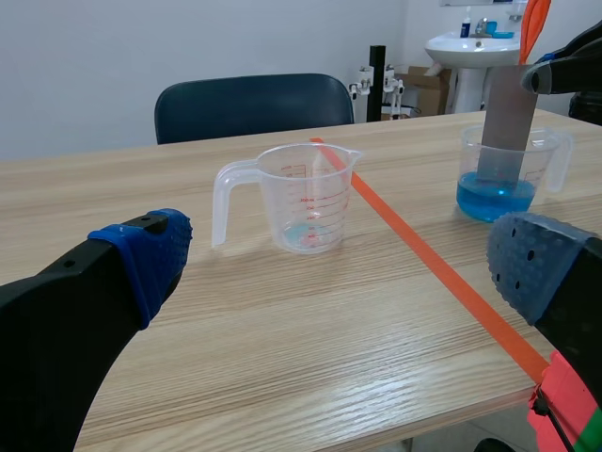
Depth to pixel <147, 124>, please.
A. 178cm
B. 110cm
A.

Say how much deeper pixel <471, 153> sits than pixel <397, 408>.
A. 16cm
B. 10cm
A.

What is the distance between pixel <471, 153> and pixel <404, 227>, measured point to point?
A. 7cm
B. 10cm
B.

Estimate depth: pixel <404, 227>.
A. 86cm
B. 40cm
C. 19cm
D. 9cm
B.

